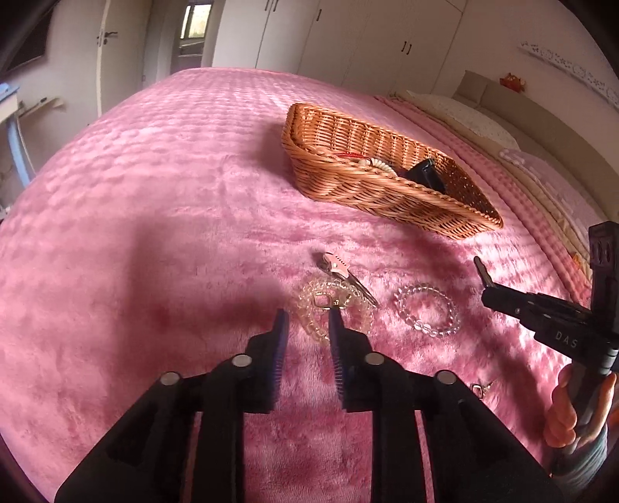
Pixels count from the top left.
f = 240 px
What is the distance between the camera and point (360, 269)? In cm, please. 19.0 centimetres
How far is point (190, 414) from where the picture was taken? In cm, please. 6.0 centimetres
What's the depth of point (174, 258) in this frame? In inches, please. 5.8 inches
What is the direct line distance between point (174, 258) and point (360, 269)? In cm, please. 14.2 centimetres
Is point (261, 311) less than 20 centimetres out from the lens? Yep
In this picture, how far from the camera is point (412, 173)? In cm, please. 27.1 centimetres
